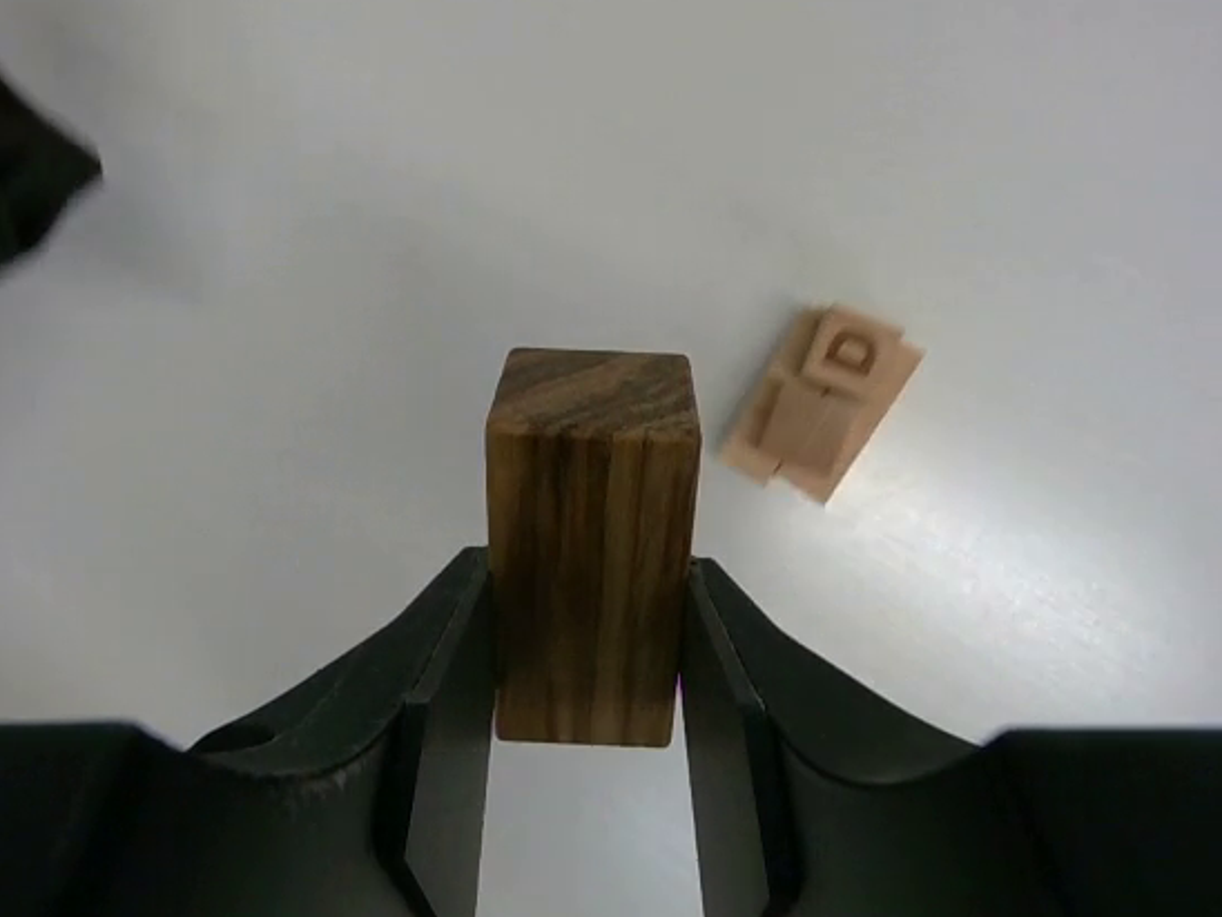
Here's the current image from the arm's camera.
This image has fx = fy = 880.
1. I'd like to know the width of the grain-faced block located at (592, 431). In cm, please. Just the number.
2.8
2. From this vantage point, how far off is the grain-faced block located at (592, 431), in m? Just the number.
0.116
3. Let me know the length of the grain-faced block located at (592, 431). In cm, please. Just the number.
6.2
